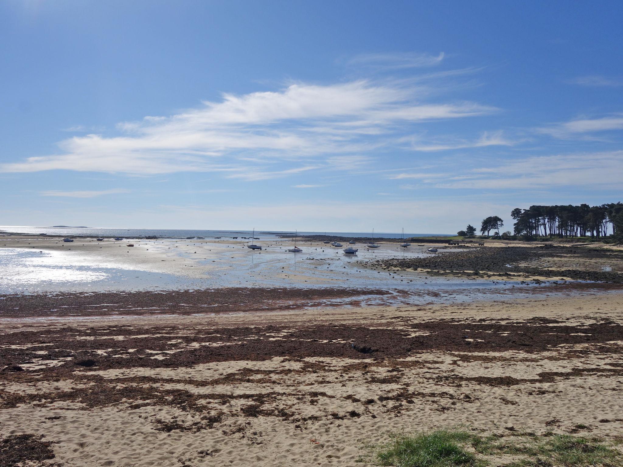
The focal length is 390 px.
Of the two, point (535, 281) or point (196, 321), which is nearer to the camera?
point (196, 321)

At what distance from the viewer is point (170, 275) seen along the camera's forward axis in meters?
44.4

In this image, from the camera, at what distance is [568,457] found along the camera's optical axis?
706 cm

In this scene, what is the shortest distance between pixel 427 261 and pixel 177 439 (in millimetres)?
61059

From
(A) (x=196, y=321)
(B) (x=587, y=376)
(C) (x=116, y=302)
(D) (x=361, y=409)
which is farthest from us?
(C) (x=116, y=302)

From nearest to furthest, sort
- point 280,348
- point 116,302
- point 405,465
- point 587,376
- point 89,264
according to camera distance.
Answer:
point 405,465
point 587,376
point 280,348
point 116,302
point 89,264

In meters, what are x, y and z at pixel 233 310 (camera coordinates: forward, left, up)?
(26.56, 5.28, -5.22)

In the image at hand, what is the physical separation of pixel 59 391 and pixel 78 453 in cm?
376

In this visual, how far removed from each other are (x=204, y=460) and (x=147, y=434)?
1714mm

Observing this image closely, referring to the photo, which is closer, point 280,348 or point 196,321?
point 280,348

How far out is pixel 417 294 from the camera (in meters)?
34.1

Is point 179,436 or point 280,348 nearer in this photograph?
point 179,436

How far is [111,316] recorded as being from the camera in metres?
23.9

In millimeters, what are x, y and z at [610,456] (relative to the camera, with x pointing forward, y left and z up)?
(6996, -5341, -3985)

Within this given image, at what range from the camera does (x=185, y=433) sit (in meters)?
8.41

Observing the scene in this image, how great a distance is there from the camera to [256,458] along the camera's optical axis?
7469mm

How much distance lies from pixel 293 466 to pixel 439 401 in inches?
181

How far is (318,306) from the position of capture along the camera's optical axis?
2850cm

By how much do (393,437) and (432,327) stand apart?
12.2m

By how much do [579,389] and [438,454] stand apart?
5912 millimetres

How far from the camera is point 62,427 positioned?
8398 millimetres

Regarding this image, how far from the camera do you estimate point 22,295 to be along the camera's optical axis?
2948 centimetres

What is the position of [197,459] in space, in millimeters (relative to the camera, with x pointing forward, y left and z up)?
(7438, 2166, -4288)
